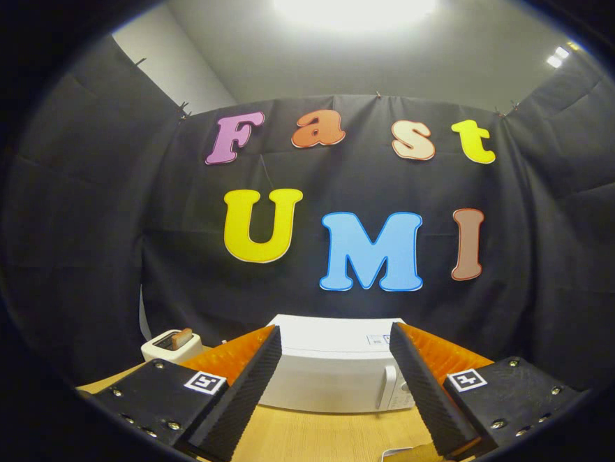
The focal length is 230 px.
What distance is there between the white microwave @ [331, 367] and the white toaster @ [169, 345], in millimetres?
Just about 459 mm.
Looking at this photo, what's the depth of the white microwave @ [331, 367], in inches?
Around 15 in.
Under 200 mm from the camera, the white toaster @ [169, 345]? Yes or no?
no
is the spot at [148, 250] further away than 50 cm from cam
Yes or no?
yes
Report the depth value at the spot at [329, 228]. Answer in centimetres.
76 cm from the camera.
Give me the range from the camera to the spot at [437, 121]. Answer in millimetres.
It's roughly 808 mm from the lens.
